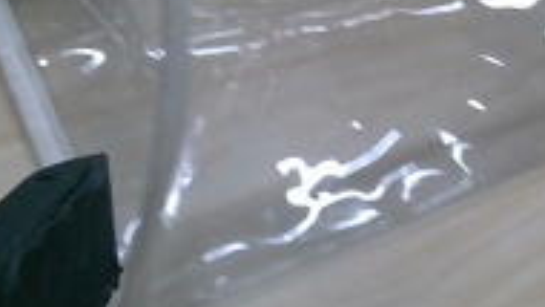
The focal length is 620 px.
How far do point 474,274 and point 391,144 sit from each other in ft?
0.176

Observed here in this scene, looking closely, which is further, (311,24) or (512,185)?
(311,24)

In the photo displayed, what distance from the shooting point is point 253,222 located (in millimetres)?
196

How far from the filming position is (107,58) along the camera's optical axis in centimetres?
22.9

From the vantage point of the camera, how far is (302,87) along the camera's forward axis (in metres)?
0.232

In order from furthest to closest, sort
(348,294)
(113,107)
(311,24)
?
(311,24), (113,107), (348,294)

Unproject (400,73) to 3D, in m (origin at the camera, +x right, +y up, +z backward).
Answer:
(0.050, 0.031, -0.243)

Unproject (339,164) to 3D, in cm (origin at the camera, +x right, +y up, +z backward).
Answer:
(2.3, -0.4, -21.3)

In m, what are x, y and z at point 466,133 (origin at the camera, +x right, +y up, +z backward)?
(0.072, 0.007, -0.228)

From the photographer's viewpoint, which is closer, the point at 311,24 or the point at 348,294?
the point at 348,294

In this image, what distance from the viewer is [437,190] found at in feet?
0.694

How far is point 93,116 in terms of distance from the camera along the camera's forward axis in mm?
213

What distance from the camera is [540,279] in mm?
195

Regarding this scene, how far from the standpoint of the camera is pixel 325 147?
21.7 cm

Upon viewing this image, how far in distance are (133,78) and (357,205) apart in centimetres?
9.1

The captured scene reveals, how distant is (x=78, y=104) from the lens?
0.215m

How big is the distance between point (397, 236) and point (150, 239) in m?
0.077

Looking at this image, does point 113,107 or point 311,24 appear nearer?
point 113,107

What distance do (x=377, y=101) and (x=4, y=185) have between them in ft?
0.430

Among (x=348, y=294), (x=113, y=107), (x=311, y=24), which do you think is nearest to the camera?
(x=348, y=294)

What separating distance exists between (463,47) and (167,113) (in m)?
0.126

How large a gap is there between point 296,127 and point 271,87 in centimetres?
2.0

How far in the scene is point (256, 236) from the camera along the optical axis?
193 millimetres
